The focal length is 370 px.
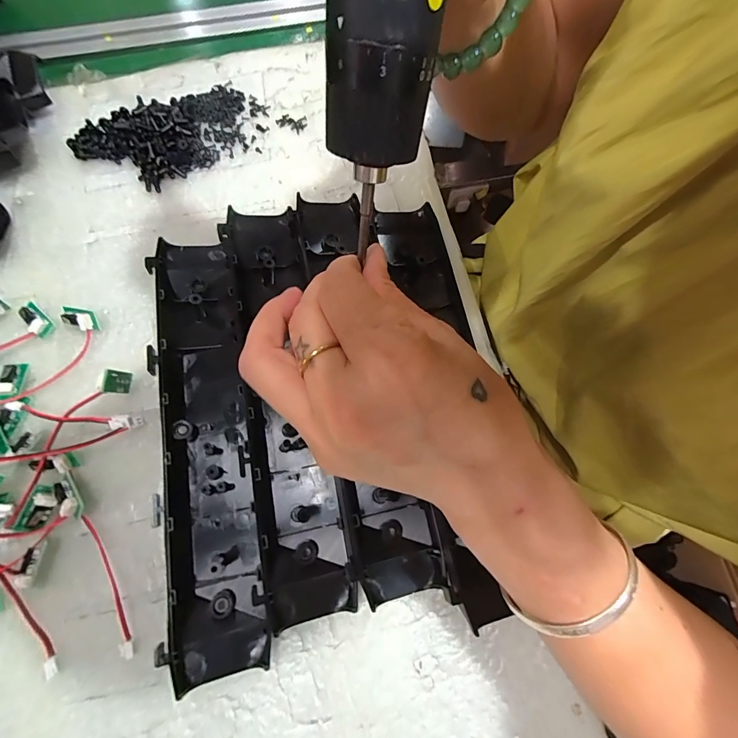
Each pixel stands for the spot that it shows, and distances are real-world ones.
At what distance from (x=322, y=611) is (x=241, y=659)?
50 mm

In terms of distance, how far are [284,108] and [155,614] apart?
1.297 ft

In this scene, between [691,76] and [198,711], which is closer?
[691,76]

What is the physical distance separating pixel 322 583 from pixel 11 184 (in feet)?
1.317

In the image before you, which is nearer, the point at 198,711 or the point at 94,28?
the point at 198,711

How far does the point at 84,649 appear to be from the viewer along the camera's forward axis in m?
0.215

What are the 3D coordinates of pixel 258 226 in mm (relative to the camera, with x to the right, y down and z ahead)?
(-86, -111, 289)

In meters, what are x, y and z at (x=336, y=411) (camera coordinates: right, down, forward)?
(-0.010, 0.013, 0.116)

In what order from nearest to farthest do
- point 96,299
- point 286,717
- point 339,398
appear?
point 339,398
point 286,717
point 96,299

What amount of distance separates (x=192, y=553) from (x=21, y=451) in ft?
0.426

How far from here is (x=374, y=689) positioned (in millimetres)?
208

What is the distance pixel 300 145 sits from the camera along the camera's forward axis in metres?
0.320

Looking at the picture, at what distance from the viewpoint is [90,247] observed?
11.55 inches

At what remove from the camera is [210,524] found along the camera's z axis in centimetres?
23.0

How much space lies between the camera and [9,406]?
249 millimetres

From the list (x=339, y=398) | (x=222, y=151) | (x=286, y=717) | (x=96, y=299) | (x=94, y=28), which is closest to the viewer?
(x=339, y=398)

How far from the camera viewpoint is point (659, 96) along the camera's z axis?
5.10 inches

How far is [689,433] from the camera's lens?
15.3cm

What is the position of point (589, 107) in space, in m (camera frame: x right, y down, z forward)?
(0.093, -0.110, 0.156)

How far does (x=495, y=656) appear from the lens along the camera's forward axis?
0.210 metres

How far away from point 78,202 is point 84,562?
274 millimetres

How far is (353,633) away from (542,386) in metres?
0.190

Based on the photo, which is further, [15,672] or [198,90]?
[198,90]
